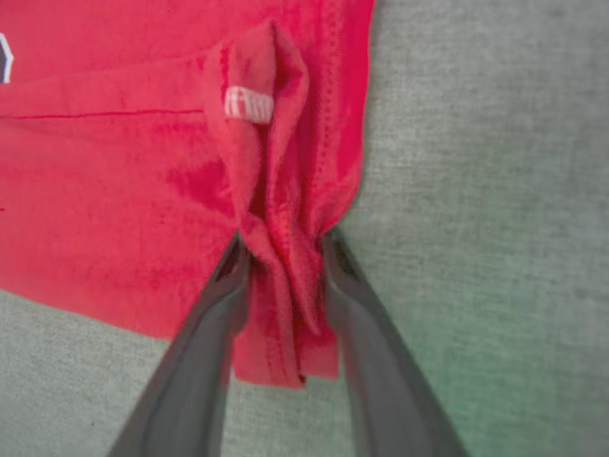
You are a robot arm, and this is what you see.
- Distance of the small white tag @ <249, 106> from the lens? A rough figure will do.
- 8 cm
